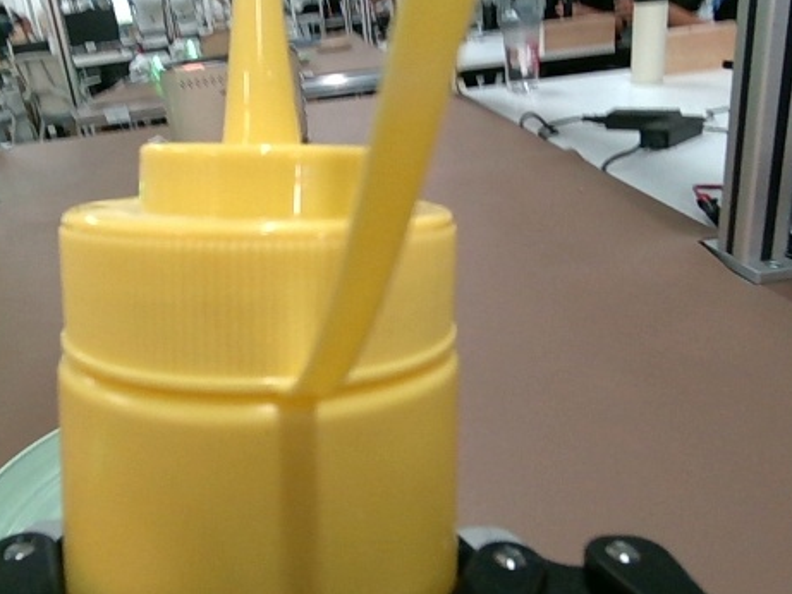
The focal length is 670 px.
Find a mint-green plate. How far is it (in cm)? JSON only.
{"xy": [18, 498], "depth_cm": 37.2}
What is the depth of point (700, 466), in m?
0.36
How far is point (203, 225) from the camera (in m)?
0.08
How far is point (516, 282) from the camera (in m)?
0.60
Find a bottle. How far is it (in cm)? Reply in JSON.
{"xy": [249, 514], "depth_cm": 8.4}
